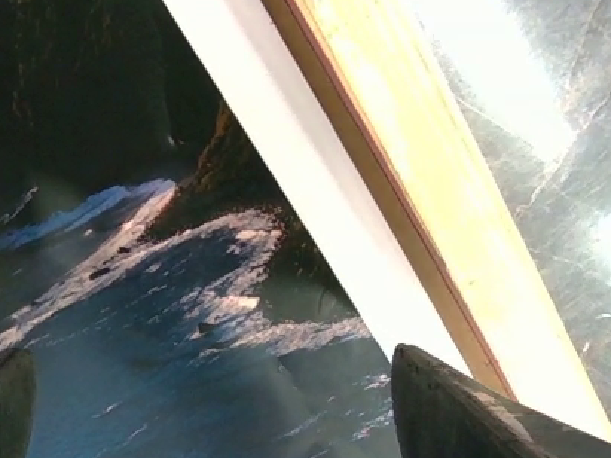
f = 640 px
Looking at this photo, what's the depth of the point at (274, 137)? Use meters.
0.145m.
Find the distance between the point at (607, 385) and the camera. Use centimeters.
19.3cm.
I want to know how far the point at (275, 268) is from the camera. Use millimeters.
156mm.
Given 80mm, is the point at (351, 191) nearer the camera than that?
No.
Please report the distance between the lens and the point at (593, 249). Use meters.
0.173m.
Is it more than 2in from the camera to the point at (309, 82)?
Yes.
